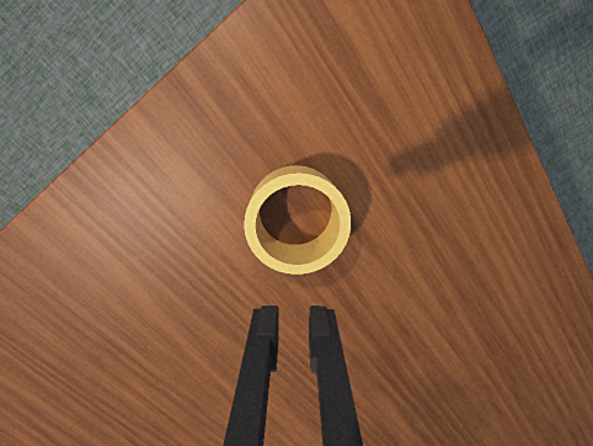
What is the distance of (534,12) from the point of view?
1.081 meters

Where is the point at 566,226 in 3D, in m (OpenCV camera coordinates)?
(0.296, 0.003, 0.323)

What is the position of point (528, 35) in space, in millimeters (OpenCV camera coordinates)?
(863, -700, 1104)

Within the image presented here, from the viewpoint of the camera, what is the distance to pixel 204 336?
35.0cm

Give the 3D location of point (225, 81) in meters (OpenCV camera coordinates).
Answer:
(-0.064, -0.128, 0.260)

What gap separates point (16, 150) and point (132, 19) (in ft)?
2.339

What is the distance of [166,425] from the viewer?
39.5 centimetres

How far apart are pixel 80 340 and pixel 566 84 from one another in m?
1.706

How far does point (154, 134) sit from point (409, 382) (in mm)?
430

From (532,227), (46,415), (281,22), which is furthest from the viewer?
(46,415)

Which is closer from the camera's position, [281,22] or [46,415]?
[281,22]

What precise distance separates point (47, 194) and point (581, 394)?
71.5cm

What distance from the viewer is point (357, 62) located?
0.856 feet

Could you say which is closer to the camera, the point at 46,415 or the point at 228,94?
the point at 228,94

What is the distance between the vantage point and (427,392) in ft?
1.298

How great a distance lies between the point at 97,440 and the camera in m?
0.399

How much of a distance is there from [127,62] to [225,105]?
109.3cm

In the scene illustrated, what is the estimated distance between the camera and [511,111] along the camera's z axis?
11.07 inches

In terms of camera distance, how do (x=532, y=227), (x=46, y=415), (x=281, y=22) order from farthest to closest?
1. (x=46, y=415)
2. (x=532, y=227)
3. (x=281, y=22)

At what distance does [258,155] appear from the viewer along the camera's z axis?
283mm

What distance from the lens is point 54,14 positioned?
1.004 metres

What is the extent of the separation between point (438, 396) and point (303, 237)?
0.304 m
